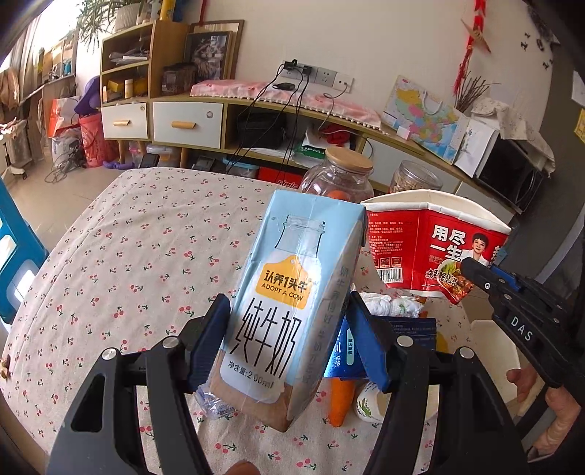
**What is the direct line distance between the surface at x=137, y=391 and the surface at x=186, y=242, in millimeters? Use a full sentence.**
The straight-line distance between the surface at x=137, y=391 and the surface at x=186, y=242 is 219 millimetres.

**Looking at this photo, what's the depth of the surface at x=352, y=371, in millimeters? Use a full sentence.**
The distance from the camera to the surface at x=352, y=371 is 162 millimetres.

**How much distance separates the camera from the surface at x=186, y=242, in millimeters? Use a full sentence.**
Along the camera's viewing axis, the surface at x=186, y=242 is 309 millimetres out.

**Which one's nearer, the surface at x=137, y=391 or the surface at x=350, y=220? Use a full sentence.**
Depth-wise, of the surface at x=137, y=391 and the surface at x=350, y=220, the nearer is the surface at x=350, y=220.

